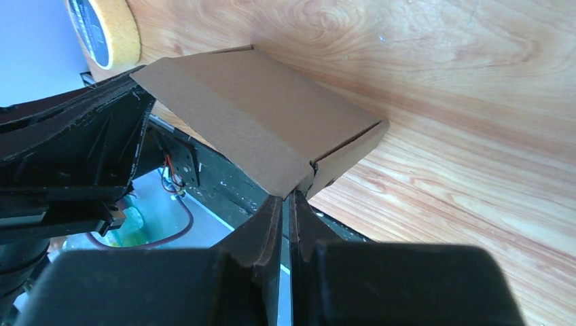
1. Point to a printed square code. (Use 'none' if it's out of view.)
none
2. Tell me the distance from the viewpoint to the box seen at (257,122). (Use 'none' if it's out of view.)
15.4cm
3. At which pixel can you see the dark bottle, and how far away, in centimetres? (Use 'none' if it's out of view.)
none
